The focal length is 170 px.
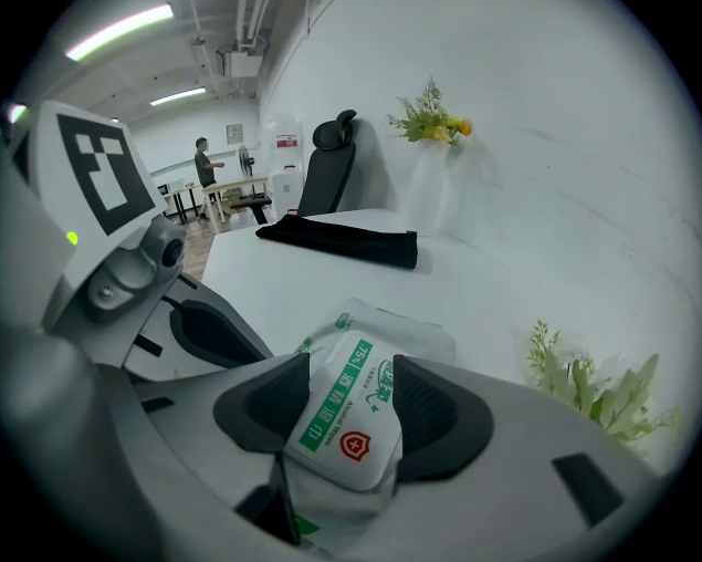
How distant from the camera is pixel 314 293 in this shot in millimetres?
222

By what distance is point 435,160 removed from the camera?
30.4 cm

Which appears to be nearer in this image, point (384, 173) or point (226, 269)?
point (226, 269)

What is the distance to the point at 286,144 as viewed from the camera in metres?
1.10

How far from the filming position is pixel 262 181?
6.381ft

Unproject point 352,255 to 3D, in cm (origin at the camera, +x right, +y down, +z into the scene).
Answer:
(0.2, -4.8, 30.3)

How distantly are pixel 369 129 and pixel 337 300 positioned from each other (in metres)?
0.73

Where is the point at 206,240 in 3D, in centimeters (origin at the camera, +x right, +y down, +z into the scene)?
(-227.9, -62.3, 211.9)

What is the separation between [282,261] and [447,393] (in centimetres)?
28.7

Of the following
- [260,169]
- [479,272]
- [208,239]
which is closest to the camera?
[479,272]

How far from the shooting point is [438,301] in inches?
8.73

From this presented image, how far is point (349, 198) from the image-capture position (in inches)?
32.50

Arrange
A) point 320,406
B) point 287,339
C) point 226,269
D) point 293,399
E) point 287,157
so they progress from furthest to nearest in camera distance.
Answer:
point 287,157 > point 226,269 > point 287,339 > point 320,406 > point 293,399

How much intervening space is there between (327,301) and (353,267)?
0.09 m

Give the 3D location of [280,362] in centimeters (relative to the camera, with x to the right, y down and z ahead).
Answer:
(-3.5, 4.0, 7.5)

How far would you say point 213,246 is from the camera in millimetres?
316

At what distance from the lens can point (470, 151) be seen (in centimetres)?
29.7

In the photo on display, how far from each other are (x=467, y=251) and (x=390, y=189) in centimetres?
37.5

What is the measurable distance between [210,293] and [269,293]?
0.354 feet

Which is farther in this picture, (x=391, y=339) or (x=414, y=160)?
(x=414, y=160)

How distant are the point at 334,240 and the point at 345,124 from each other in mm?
647

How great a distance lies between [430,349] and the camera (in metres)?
0.12

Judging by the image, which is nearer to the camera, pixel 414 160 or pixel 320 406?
pixel 320 406
